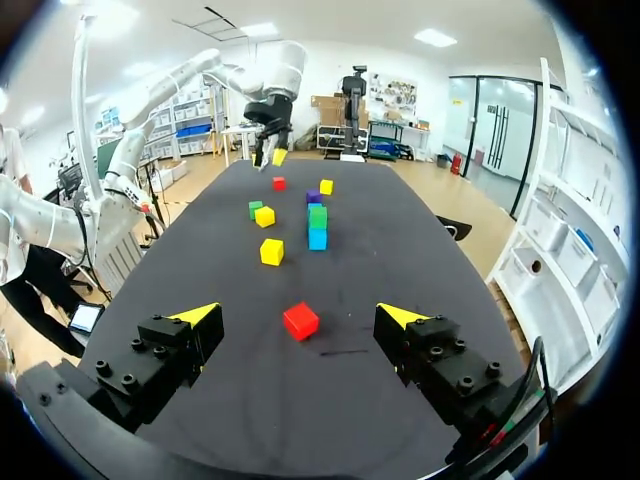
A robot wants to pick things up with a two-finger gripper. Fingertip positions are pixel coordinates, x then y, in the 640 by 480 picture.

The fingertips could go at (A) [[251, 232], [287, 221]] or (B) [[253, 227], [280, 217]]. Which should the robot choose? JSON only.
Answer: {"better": "B", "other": "misses"}

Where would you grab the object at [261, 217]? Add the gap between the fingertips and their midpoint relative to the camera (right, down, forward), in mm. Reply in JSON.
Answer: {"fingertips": [[253, 224], [276, 216]], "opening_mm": 54, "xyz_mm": [-87, -26, 445]}

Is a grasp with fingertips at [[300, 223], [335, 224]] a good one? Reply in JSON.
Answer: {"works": true}

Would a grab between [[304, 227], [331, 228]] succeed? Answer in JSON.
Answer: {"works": true}

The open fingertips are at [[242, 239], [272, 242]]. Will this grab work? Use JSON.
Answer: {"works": false, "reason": "misses"}

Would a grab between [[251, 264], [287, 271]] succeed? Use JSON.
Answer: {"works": false, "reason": "misses"}

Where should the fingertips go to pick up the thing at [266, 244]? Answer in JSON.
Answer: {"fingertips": [[259, 252], [287, 258]]}

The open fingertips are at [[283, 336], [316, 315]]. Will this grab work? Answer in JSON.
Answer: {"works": true}

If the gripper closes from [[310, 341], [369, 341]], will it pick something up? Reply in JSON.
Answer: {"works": false, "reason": "finger_hits_object"}

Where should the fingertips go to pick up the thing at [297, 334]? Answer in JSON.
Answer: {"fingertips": [[268, 317], [335, 333]]}

